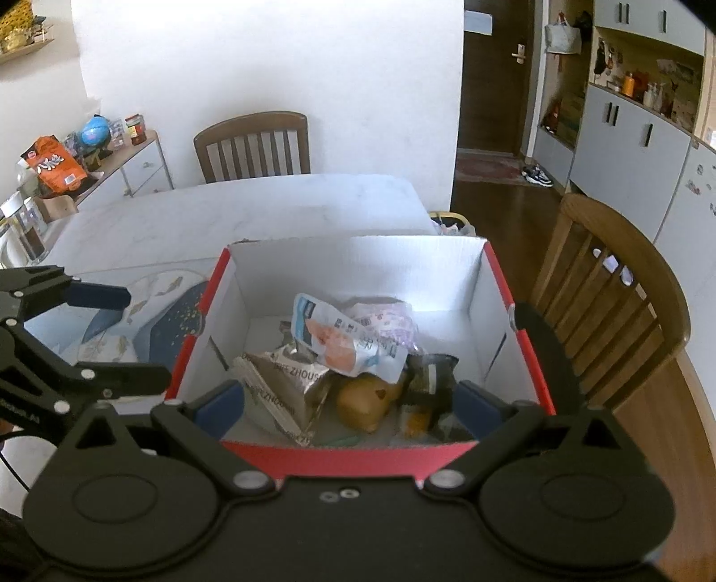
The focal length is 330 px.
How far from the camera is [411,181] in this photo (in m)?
1.378

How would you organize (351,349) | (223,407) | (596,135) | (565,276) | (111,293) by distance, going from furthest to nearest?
(596,135)
(565,276)
(351,349)
(111,293)
(223,407)

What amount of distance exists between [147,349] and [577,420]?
45.2 cm

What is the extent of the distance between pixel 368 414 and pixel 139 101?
1.551m

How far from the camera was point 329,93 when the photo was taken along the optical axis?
110.0 cm

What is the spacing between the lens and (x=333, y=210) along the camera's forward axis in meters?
0.584

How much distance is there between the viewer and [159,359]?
1.201 feet

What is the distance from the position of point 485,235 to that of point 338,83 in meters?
1.238

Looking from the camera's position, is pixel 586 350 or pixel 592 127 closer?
pixel 586 350

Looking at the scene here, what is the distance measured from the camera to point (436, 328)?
0.383 m

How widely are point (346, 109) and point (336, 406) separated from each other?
1.212m

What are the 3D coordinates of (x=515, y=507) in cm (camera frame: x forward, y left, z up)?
(4.4, -2.8, -3.5)

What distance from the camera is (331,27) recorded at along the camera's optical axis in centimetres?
90.2

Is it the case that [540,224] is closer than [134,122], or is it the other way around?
[134,122]

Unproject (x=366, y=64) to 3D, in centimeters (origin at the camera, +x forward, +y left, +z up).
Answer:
(101.3, -5.8, 89.5)

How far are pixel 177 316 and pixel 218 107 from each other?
3.640 ft

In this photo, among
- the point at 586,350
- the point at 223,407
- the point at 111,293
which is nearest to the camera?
the point at 223,407

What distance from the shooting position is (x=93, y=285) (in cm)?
18.1

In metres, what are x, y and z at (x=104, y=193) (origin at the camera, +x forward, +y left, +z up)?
(0.877, 0.861, 0.382)

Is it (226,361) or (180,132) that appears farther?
(180,132)

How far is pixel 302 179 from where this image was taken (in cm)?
68.3

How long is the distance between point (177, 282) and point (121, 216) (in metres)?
0.405

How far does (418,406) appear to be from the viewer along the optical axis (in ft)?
0.969
